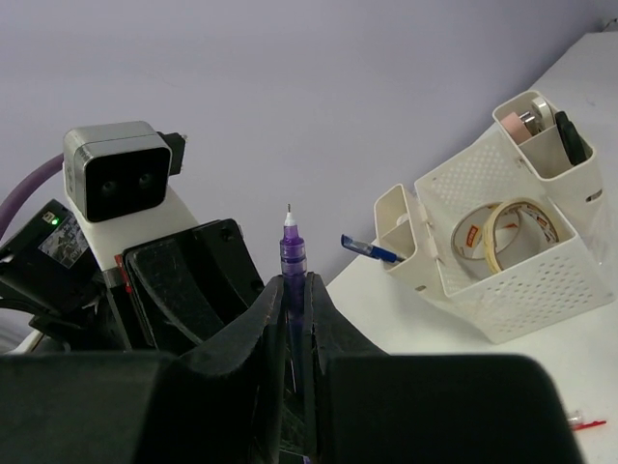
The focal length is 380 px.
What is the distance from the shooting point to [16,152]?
19.92 inches

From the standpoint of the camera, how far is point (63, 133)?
0.511m

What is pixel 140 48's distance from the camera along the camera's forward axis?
49.0 centimetres

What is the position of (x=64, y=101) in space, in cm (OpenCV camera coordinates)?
(-32.3, -17.5, 49.4)

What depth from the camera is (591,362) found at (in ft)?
1.077

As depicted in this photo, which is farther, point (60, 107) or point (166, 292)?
point (60, 107)

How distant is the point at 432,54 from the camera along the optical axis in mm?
580

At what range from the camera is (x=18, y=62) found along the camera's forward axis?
46.4cm

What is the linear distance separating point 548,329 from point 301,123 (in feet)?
1.374

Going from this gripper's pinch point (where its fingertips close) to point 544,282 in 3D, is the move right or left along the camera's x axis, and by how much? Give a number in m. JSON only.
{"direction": "right", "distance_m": 0.209}

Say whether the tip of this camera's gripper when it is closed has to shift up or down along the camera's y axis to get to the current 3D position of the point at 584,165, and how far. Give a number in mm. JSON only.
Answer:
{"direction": "up", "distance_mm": 75}

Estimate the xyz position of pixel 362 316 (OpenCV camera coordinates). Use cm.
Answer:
(7.7, 12.1, 56.8)

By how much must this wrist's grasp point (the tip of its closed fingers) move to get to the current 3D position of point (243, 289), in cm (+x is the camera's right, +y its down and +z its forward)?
(-3.0, 0.9, 5.2)

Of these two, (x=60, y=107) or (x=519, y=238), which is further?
(x=60, y=107)

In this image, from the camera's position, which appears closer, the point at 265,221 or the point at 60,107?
the point at 60,107

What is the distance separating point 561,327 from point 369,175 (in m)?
0.368

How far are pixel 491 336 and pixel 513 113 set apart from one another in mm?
226

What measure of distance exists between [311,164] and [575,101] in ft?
1.273

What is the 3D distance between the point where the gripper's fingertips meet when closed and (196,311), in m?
0.064

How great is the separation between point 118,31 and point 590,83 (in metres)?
0.639

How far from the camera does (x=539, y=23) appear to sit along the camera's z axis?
1.949ft

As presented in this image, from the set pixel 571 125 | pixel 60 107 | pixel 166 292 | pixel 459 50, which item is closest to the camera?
pixel 166 292

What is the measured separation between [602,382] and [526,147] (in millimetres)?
214

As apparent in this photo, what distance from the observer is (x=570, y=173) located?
12.11 inches

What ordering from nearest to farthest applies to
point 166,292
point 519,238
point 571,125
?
point 166,292 → point 571,125 → point 519,238

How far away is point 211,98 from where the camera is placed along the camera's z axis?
21.23 inches

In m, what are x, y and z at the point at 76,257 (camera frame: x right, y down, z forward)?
(-0.145, 0.014, 0.235)
